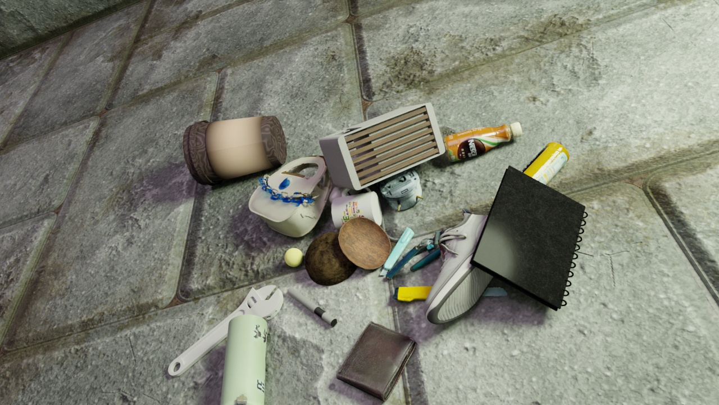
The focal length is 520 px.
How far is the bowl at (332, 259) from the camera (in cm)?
107.3
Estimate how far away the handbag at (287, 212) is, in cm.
118.1
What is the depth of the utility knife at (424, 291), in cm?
94.0
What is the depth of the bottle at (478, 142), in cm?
113.3
